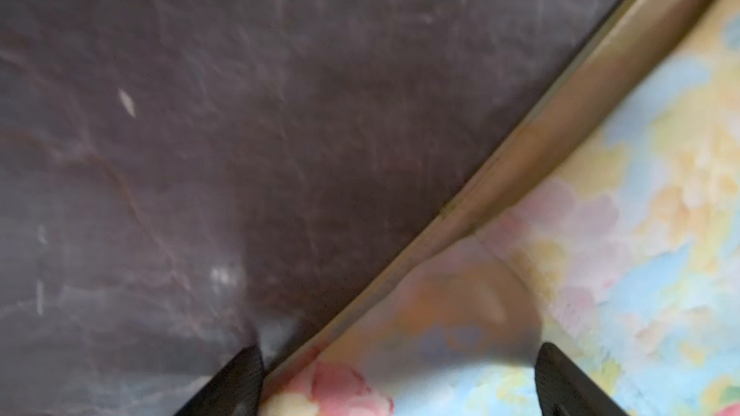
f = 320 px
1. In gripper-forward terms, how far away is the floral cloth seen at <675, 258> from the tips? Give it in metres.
0.013 m
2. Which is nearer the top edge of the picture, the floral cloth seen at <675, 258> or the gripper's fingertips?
the floral cloth seen at <675, 258>
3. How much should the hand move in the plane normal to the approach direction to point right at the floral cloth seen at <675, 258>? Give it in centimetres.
8.4 cm right and 2.5 cm up
